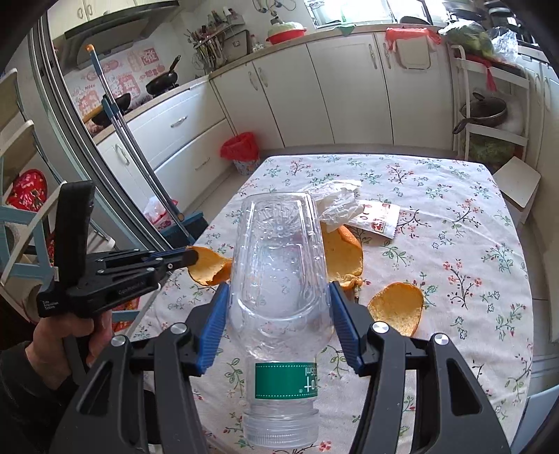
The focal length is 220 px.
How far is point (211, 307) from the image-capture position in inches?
3.63

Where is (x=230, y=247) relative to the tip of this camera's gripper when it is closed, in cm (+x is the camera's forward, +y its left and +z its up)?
(19.3, 7.6, 1.7)

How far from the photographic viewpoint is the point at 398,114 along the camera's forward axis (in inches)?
34.85

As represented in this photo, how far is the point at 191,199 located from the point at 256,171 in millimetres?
987

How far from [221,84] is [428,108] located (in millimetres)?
1308

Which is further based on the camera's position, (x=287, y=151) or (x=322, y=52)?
(x=287, y=151)

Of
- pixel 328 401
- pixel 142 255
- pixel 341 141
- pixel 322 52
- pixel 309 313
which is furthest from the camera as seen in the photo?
pixel 341 141

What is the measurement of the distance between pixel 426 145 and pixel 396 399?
1.304m

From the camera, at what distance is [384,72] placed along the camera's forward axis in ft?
2.443

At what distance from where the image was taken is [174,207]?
0.758 meters

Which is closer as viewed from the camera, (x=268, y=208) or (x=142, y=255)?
(x=268, y=208)

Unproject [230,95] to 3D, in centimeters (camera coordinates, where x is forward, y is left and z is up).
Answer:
(124.1, 34.3, 96.6)

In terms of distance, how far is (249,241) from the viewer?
0.424ft

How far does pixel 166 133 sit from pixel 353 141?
111.8cm

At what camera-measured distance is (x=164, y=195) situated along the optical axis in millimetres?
708

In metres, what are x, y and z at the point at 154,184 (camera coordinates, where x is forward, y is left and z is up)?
(0.667, 0.448, 0.177)

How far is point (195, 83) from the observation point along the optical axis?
43.16 inches

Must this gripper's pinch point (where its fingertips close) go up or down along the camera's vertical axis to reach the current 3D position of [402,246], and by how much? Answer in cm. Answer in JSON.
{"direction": "up", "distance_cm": 2.2}

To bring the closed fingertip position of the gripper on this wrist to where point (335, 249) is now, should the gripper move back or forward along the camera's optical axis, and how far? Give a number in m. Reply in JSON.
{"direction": "forward", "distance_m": 0.098}

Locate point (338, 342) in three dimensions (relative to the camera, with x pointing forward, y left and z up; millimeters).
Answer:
(178, -55, -102)

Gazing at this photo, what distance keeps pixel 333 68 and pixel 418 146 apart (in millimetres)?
638

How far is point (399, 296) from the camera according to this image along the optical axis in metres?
0.171

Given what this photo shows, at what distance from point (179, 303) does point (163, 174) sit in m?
1.076

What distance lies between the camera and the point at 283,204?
0.483ft

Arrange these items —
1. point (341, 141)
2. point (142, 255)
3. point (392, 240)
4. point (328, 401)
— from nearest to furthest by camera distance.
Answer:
point (328, 401), point (142, 255), point (392, 240), point (341, 141)

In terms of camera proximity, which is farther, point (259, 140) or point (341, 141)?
point (259, 140)

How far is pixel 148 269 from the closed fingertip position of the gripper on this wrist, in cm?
11.4
